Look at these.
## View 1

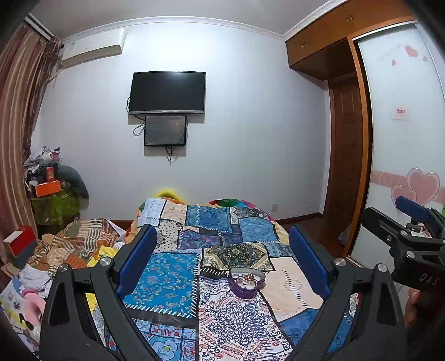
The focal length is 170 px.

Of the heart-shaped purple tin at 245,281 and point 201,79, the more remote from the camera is point 201,79.
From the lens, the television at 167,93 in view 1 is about 4.5 feet away.
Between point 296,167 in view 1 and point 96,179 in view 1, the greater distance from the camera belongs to point 296,167 in view 1.
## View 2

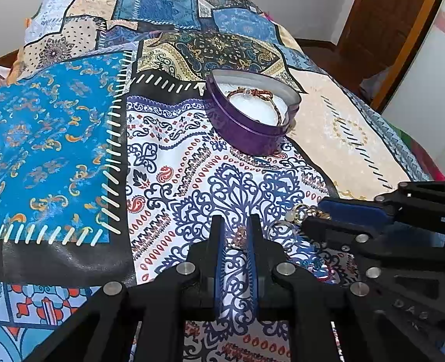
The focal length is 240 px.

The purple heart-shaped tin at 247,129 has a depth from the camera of 0.6 feet.
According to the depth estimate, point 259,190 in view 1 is 6.2 feet from the camera.
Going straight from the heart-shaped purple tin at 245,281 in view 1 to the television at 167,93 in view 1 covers 5.1 feet.
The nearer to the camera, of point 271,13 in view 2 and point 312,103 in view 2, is point 312,103 in view 2.
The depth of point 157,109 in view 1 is 4.6 feet.
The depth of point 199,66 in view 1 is 4.8 feet.
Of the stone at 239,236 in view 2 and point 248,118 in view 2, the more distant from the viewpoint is point 248,118 in view 2.
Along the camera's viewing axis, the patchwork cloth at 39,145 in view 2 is 0.5 feet out.
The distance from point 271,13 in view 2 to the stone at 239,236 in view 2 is 6.1 feet.
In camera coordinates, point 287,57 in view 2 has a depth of 1.2 feet.
